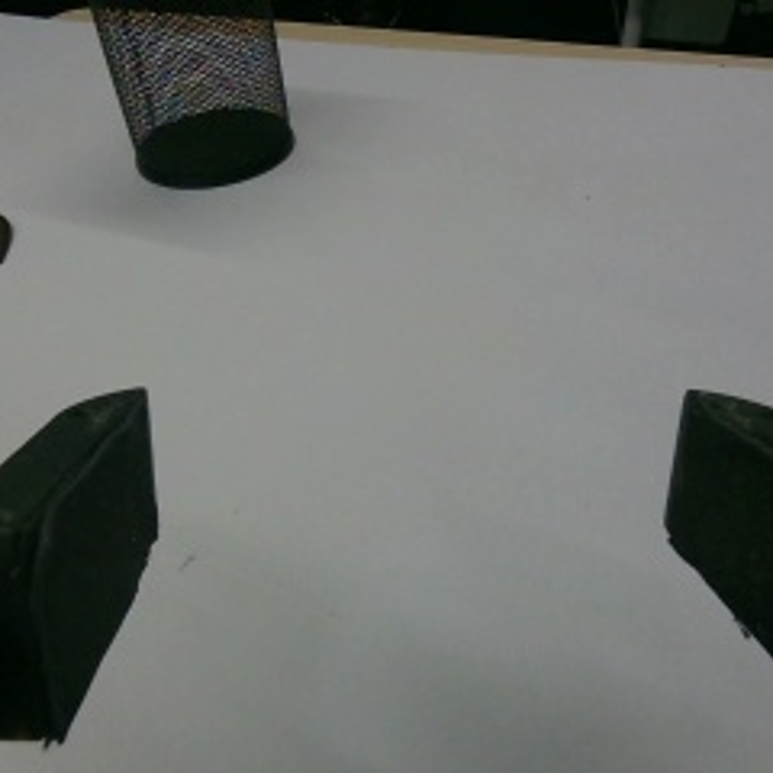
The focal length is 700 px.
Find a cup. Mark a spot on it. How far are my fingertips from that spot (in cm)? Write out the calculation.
Where the fingertips would meet: pixel (404, 439), depth: about 11.2 cm
Cup: pixel (191, 53), depth: about 29.8 cm
Forward = object depth - fingertip depth = 29.8 - 11.2 = 18.6 cm
Right of the fingertips: about -7.6 cm
Down from the fingertips: about -15.1 cm
Distance = sqrt(forward^2 + right^2 + down^2) = sqrt(18.6^2 + (-7.6)^2 + (-15.1)^2) = 25.1 cm
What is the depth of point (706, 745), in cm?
14.3
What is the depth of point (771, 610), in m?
0.08
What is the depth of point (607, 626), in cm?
16.3
